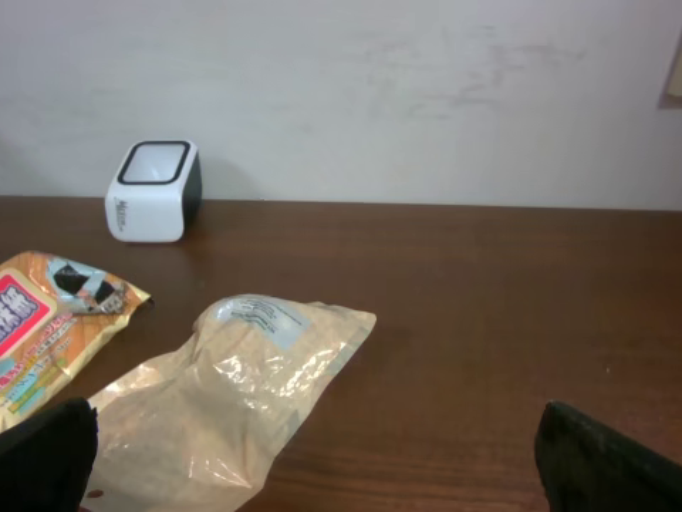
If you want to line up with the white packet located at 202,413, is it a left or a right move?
left
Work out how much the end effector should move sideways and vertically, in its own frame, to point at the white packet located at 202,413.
left: 7.1 cm and down: 13.8 cm
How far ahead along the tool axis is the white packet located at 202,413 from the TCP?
approximately 14.8 cm
